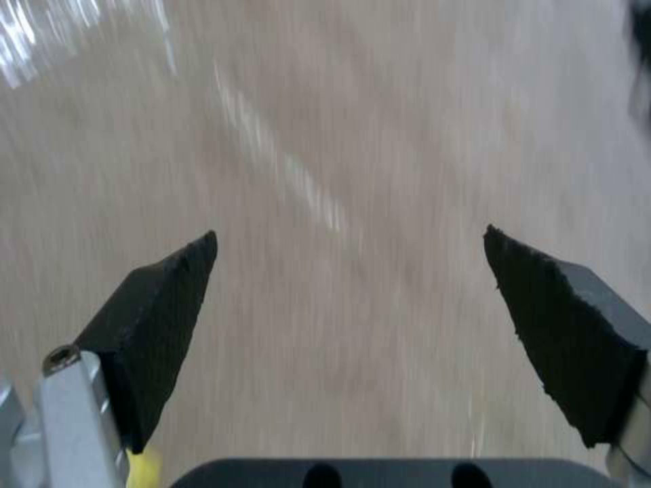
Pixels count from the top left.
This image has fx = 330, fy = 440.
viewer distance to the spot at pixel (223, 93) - 41.5 centimetres
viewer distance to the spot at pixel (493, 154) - 70.1 centimetres
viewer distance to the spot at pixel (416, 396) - 44.4 centimetres
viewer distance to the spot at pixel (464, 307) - 53.8 centimetres
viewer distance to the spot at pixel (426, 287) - 50.7 centimetres
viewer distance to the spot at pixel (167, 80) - 38.2 centimetres
